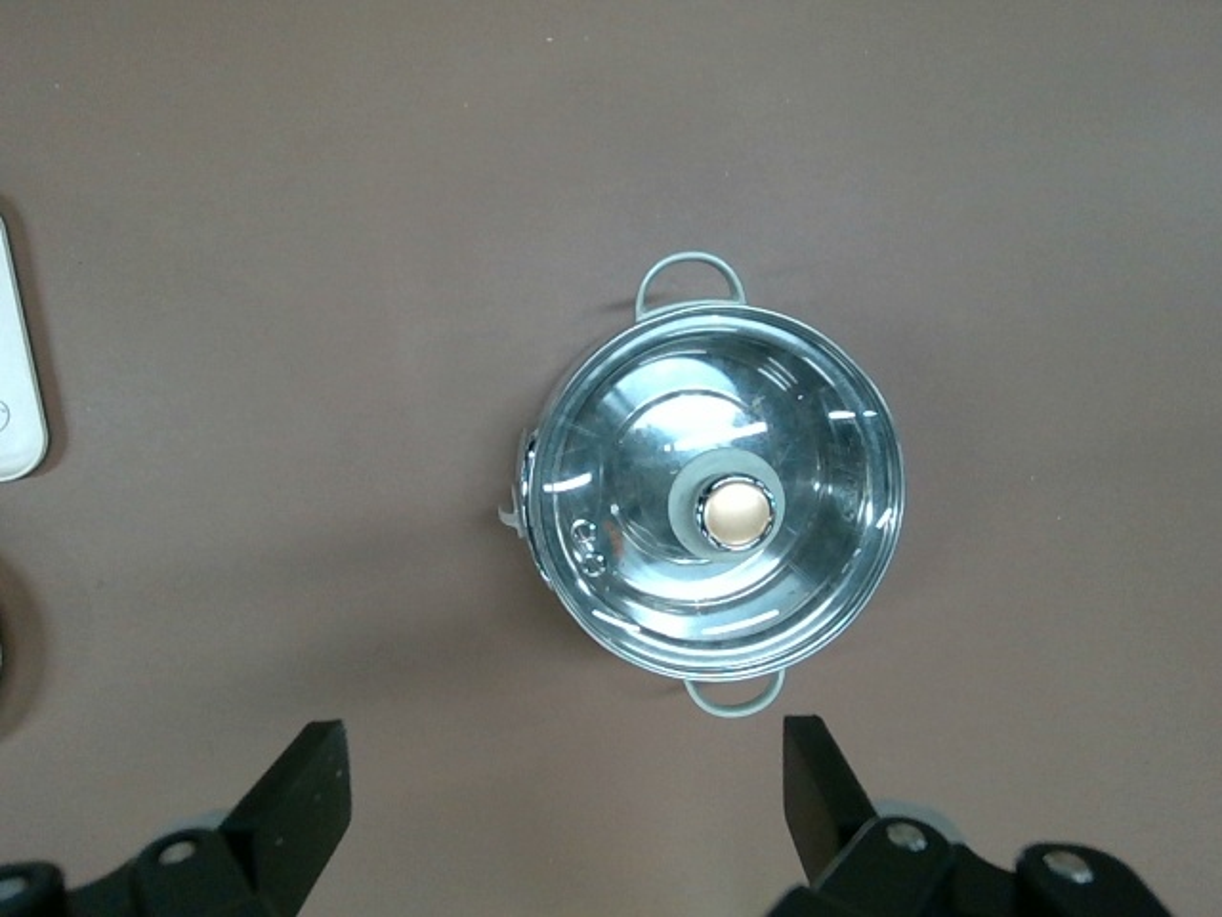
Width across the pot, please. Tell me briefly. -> The span of the pot from edge to edge is 9.7 in.
